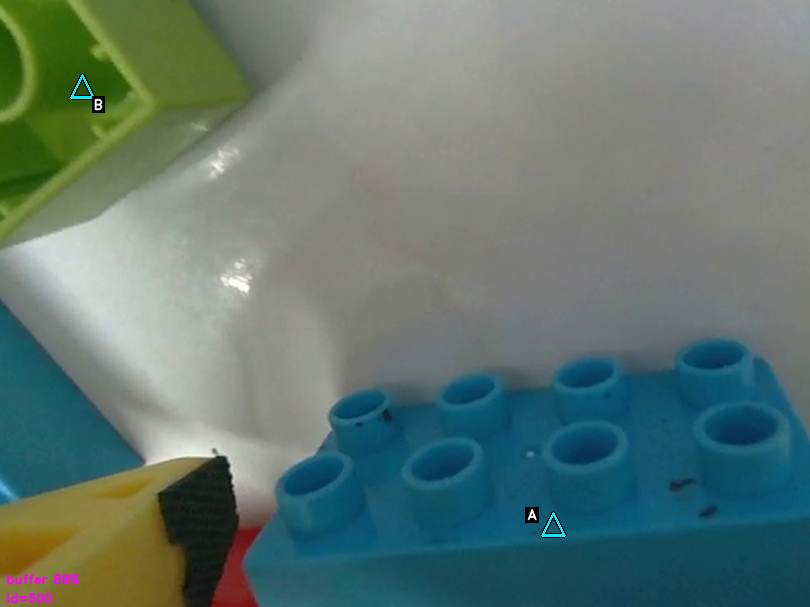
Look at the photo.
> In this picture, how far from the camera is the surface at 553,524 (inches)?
Approximately 2.5 inches.
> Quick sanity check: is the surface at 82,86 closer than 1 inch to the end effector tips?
No.
